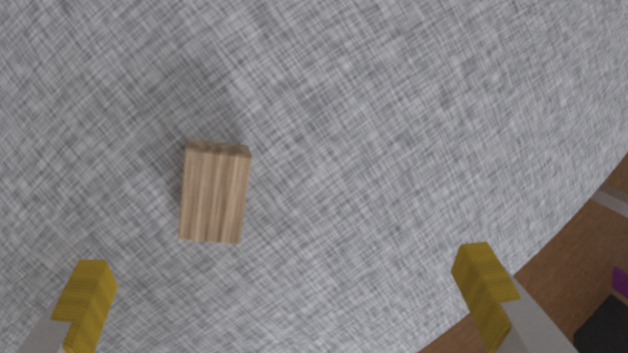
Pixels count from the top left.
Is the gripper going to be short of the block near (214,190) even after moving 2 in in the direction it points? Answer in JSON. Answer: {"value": true}
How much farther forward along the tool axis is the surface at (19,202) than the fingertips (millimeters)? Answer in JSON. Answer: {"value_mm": 93}
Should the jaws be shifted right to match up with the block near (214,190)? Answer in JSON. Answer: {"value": false}
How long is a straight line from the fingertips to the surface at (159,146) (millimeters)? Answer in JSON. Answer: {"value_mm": 132}
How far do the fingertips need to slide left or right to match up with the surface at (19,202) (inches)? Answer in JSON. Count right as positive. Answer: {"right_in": -6.6}
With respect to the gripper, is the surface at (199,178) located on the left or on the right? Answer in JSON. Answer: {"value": "left"}
